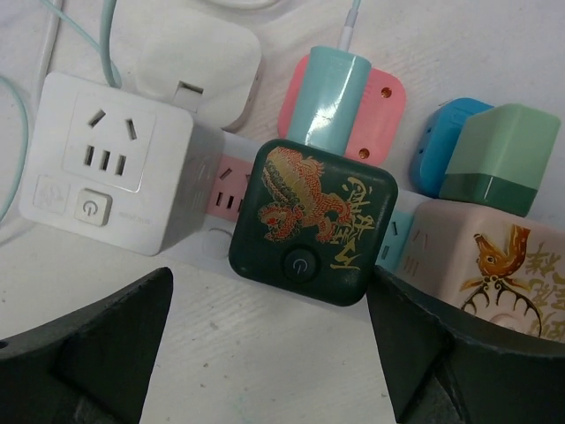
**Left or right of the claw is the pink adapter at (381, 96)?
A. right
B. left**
A

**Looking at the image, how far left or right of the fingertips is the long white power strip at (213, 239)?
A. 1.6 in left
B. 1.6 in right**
A

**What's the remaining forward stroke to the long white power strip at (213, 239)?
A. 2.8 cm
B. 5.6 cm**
B

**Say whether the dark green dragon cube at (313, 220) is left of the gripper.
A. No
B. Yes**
A

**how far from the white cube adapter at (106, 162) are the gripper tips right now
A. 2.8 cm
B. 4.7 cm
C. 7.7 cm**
C

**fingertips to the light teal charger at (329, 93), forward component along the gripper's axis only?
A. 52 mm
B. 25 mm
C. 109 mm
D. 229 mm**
A

